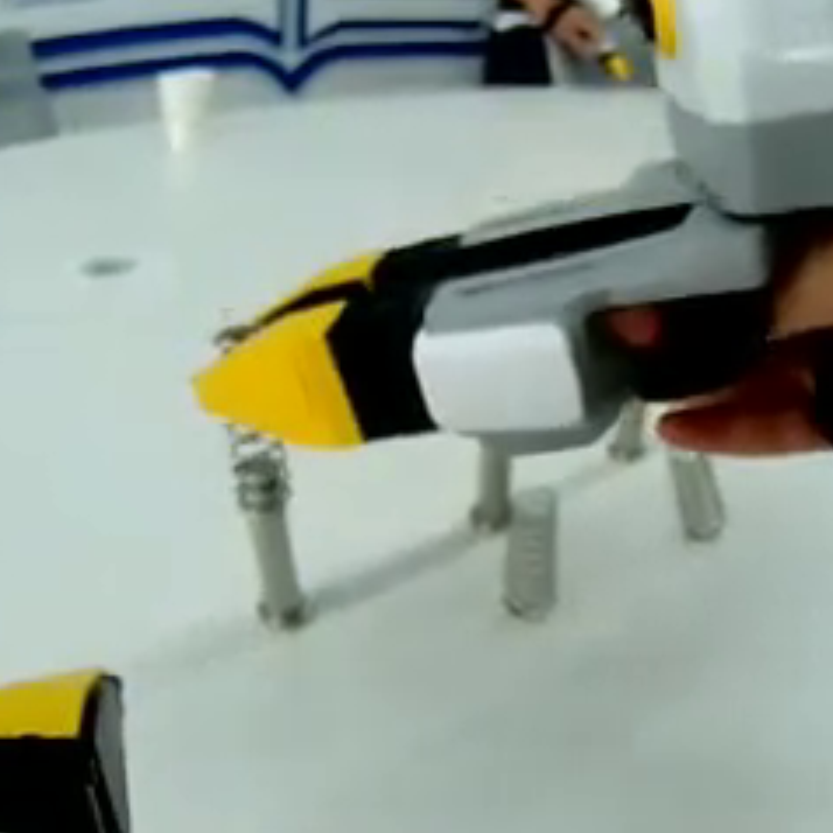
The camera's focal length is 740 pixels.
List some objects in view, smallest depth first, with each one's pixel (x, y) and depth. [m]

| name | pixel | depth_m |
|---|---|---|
| metal cylinder | [260, 467] | 0.189 |
| metal cylinder | [495, 505] | 0.256 |
| metal cylinder | [533, 523] | 0.259 |
| metal cylinder | [698, 498] | 0.271 |
| metal cylinder | [628, 442] | 0.302 |

